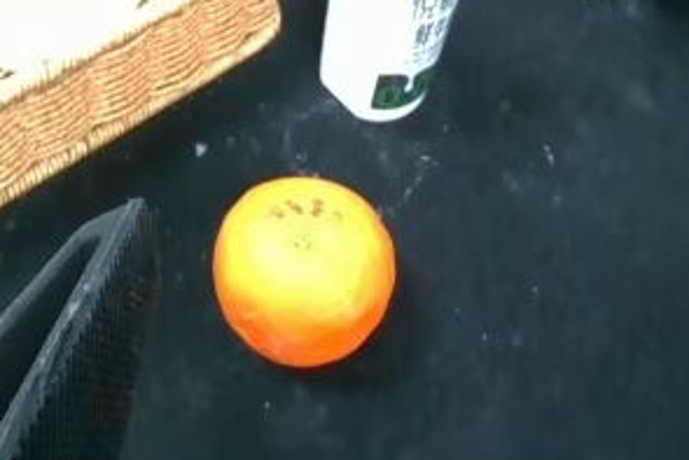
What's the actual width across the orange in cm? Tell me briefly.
The orange measures 6.8 cm across.
